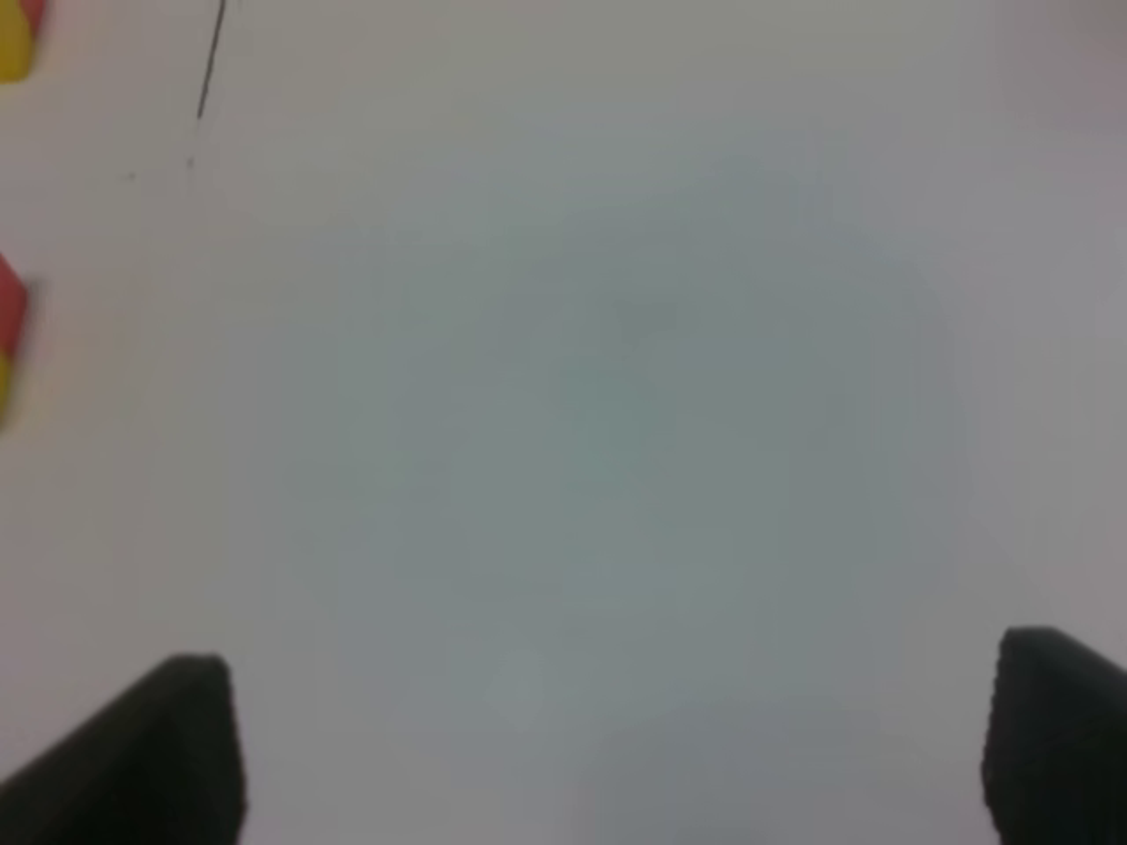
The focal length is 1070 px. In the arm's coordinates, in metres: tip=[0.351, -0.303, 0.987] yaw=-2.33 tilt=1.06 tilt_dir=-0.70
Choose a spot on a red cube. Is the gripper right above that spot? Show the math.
Red cube: pixel (9, 305)
Where the gripper would land: below the image
Error right in the image ≈ -0.251 m
Error up in the image ≈ 0.279 m
Image right, in the arm's axes = (cos(yaw), sin(yaw)) = (cos(-2.33), sin(-2.33)) = (-0.688, -0.725)
Image up, in the arm's axes = (-sin(yaw), cos(yaw)) = (0.725, -0.688)
Move = error right * image right + error up * image up = -0.251 * (-0.688, -0.725) + 0.279 * (0.725, -0.688) = (0.375, -0.010) m
Goal = tip + move = (0.351, -0.303) + (0.375, -0.010) = (0.726, -0.313) m
Length of the move = sqrt(0.375^2 + (-0.010)^2) = 0.375 m
Lined up (within 0.02 m)? 0.375 >= 0.02, so no
